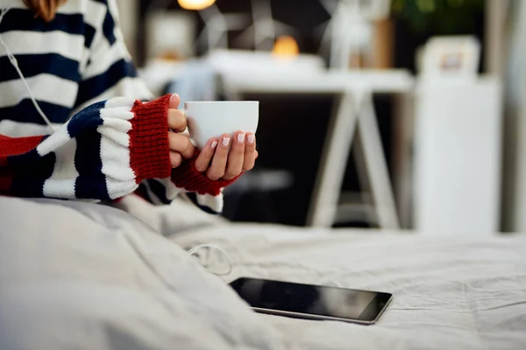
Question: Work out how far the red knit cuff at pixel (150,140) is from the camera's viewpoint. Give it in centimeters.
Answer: 106.2cm

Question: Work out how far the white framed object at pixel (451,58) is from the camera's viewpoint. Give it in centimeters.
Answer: 296.6cm

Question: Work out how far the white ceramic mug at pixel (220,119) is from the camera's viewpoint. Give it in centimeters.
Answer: 108.7cm

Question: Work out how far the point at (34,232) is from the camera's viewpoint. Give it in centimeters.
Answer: 92.1cm

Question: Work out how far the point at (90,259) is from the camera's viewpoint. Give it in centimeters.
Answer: 91.2cm

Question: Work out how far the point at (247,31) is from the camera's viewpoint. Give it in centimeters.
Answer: 393.5cm

